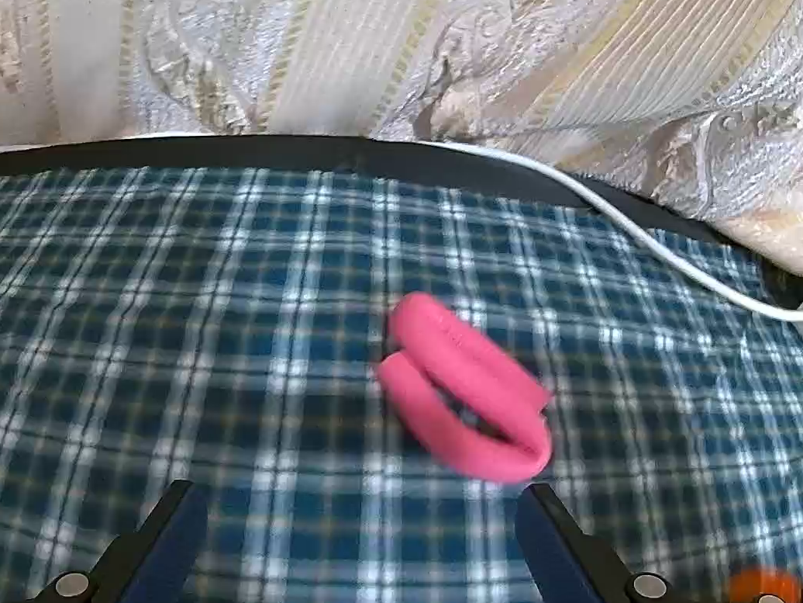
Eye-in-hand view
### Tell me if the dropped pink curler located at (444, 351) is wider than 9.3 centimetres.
no

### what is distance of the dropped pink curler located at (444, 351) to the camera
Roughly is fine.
17 centimetres

